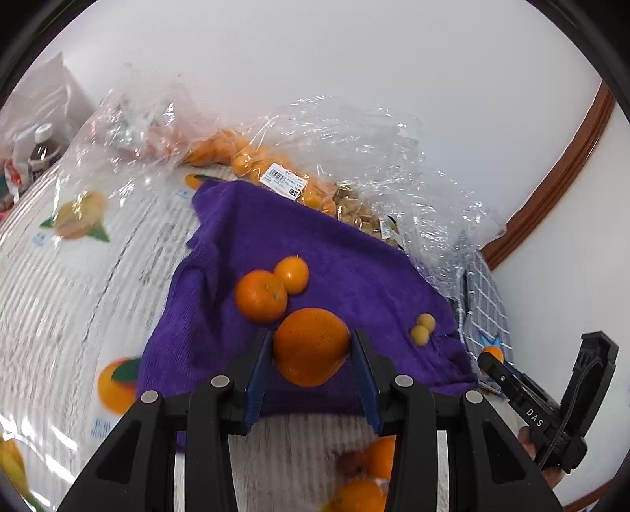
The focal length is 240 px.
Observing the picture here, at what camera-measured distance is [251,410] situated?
0.227 ft

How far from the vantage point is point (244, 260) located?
22.2cm

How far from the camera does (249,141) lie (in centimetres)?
30.4

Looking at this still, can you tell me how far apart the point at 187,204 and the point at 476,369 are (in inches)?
17.90

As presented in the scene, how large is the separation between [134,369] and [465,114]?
0.61 meters

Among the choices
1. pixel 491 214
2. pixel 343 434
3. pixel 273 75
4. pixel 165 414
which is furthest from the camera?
pixel 273 75

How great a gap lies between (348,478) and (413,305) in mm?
250

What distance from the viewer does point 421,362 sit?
258 millimetres

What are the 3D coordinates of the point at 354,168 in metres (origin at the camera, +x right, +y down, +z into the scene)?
(0.070, -0.170, 0.363)

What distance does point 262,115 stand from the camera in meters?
0.34

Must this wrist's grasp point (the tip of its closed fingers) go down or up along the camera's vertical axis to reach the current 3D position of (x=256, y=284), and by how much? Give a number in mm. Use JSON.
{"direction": "up", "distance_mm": 27}

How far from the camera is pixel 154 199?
21.0 centimetres

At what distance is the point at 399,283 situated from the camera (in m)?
0.34

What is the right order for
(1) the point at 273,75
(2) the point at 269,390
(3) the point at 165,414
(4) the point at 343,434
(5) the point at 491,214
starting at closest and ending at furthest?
(3) the point at 165,414 → (2) the point at 269,390 → (4) the point at 343,434 → (5) the point at 491,214 → (1) the point at 273,75

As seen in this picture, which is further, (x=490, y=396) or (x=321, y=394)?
(x=490, y=396)

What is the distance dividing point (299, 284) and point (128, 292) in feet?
0.47

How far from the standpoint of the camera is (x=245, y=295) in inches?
6.77

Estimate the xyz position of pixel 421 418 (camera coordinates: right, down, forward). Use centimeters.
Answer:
(3.3, 4.3, 5.7)

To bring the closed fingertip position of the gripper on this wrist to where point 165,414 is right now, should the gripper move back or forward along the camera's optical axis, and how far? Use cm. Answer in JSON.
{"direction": "back", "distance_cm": 7.0}

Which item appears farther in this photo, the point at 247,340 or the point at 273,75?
the point at 273,75

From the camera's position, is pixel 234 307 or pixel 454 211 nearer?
pixel 234 307

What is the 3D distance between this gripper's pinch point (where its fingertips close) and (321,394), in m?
0.05

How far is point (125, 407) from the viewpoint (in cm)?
9.8

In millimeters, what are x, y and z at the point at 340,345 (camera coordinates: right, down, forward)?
(14, 35, 113)

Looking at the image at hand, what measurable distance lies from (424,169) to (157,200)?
0.38 metres

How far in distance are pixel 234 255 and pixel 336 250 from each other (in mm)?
137

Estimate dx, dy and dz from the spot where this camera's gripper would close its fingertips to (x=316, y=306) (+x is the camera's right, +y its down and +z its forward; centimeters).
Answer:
(0.6, -0.3, 10.1)
